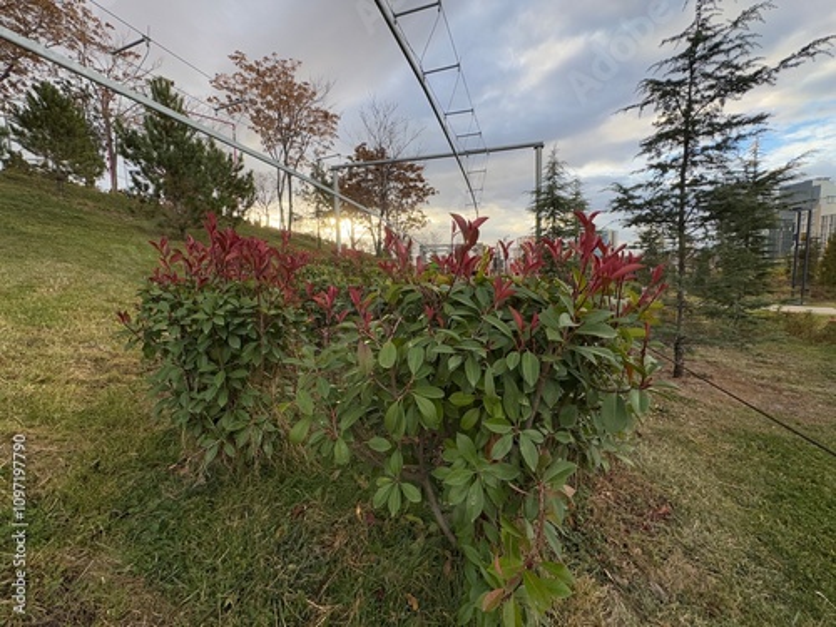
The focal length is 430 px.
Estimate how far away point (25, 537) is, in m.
2.012
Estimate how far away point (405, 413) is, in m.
1.786
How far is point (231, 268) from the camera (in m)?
2.316
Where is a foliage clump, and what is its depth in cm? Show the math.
Position in the image: (218, 338)
Edge pixels: (211, 214), (224, 458)
Apparent size = √((224 - 211)² + (458 - 214)²) = 244 px
Real size ≈ 128.7 cm
Depth = focal length · real size / apparent size = 430 · 128.7 / 244 = 226.8 cm
